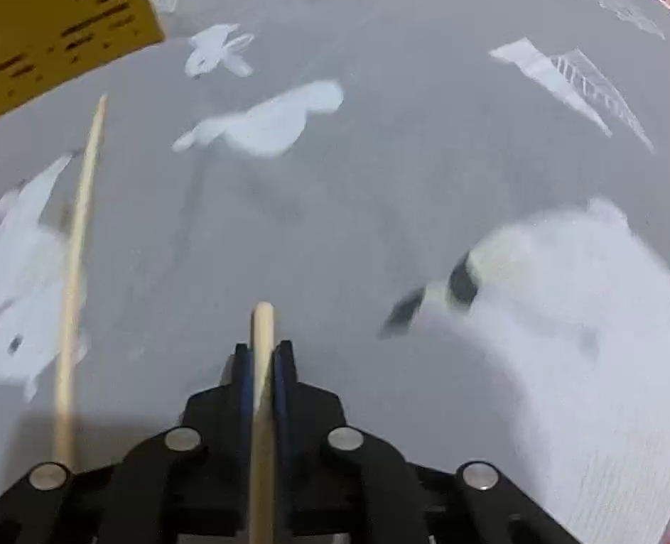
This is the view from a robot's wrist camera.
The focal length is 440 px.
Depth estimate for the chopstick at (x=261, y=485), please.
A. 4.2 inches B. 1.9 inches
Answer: A
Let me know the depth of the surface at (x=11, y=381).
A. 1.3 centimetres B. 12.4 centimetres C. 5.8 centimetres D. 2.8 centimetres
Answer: B
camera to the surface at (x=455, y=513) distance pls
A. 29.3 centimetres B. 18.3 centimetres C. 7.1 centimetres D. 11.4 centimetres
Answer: C
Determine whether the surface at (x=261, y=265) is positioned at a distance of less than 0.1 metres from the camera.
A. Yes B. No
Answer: B
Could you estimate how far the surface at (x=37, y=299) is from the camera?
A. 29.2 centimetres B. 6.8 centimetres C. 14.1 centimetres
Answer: C
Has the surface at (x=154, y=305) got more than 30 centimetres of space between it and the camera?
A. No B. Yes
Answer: A
